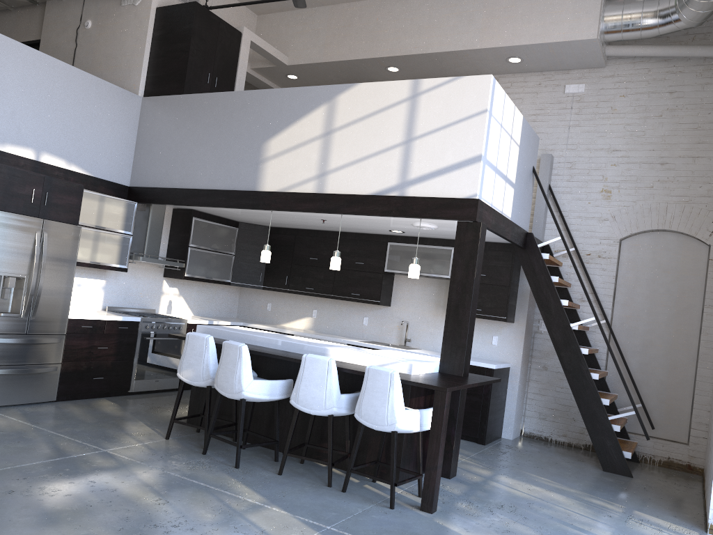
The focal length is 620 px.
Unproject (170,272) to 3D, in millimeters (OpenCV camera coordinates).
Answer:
(-2406, -65, 8005)

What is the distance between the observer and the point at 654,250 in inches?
282

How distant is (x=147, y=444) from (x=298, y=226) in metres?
4.05

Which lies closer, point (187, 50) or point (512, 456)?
point (512, 456)

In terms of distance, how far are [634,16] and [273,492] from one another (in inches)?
246

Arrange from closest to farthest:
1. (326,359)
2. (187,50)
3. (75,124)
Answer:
(326,359)
(75,124)
(187,50)

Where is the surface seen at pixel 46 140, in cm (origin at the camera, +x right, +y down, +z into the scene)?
(-325, -143, 647)

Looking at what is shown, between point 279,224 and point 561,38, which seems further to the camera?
point 279,224

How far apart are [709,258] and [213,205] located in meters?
5.50

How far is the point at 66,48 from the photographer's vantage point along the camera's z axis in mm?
8254

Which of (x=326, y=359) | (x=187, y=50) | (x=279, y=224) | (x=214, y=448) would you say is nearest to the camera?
(x=326, y=359)

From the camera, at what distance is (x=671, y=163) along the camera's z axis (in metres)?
7.11

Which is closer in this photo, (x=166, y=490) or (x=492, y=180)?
(x=166, y=490)

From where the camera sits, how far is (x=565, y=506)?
4.85m

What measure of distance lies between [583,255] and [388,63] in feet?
11.8

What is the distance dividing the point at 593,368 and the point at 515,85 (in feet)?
12.3

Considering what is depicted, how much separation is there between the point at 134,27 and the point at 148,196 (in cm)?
221

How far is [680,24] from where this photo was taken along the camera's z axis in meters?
6.61

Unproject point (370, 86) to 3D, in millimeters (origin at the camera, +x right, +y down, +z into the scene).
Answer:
(138, -1841, 5954)

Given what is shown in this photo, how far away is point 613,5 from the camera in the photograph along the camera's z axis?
22.8ft

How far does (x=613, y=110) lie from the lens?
747cm

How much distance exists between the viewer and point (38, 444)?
4.68 m

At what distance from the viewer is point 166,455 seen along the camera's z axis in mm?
4810
